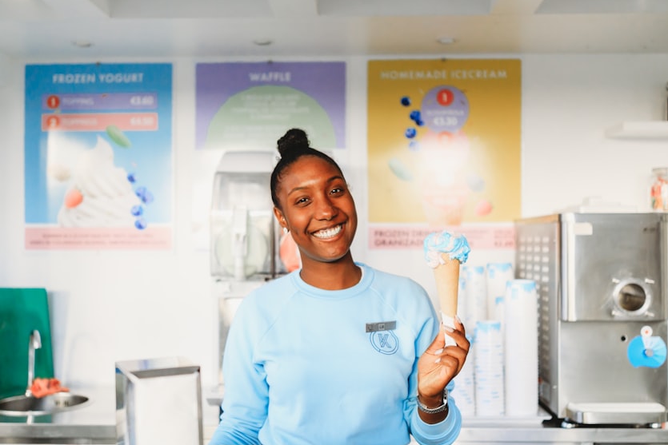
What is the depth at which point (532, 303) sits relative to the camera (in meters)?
2.54

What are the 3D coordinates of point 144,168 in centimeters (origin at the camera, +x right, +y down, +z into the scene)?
(-86, -25, 315)

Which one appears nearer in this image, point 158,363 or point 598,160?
point 158,363

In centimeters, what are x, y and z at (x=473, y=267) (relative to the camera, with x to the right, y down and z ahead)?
(57, 18, 283)

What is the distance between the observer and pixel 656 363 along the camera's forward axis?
2462 millimetres

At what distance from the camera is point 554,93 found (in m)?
3.15

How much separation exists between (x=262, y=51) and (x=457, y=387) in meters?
1.66

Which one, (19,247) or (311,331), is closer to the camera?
(311,331)

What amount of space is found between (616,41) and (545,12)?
562mm

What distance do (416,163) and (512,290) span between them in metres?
0.83

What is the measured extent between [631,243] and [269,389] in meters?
1.51

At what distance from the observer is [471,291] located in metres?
2.80

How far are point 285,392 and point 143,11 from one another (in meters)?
1.70

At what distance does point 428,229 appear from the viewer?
3118 millimetres

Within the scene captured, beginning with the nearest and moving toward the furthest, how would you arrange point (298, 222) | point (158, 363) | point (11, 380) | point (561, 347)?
point (158, 363) < point (298, 222) < point (561, 347) < point (11, 380)

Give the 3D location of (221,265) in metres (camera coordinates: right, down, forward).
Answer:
(-0.45, 0.17, 2.73)

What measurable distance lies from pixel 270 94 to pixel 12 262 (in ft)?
4.67

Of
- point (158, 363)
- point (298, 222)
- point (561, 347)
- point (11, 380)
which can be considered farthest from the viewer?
point (11, 380)

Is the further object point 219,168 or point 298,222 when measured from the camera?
point 219,168

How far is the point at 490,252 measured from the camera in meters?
3.11

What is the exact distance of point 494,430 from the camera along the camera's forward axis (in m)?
2.45

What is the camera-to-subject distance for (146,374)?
1058mm

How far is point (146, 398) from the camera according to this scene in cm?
105
